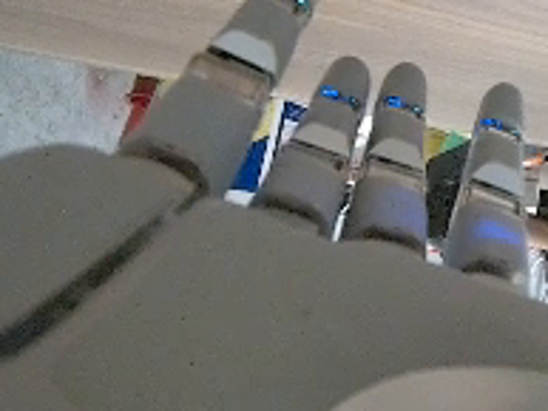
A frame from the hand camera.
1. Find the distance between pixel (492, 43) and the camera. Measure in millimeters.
336mm
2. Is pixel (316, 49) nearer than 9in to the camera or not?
No
